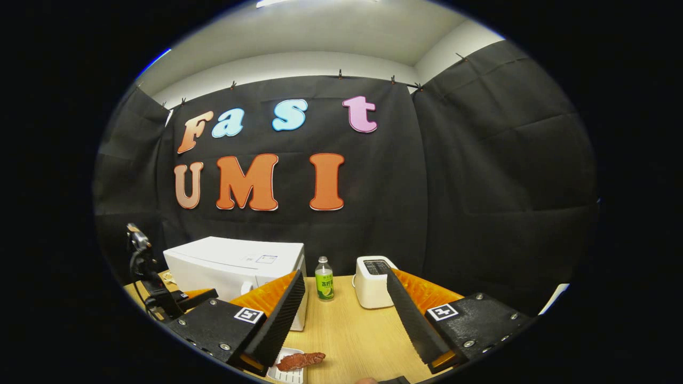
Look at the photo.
From the camera's viewpoint, the farther of the green-labelled bottle @ (x=323, y=279) and the spot at pixel (x=350, y=156) is the spot at pixel (x=350, y=156).
Measured from the camera, the spot at pixel (x=401, y=136) is 875 mm away.
In camera coordinates, the spot at pixel (x=315, y=221) has a depth of 794 mm.
From the spot at pixel (x=384, y=174) to the spot at pixel (x=401, y=136) it is 284 mm.
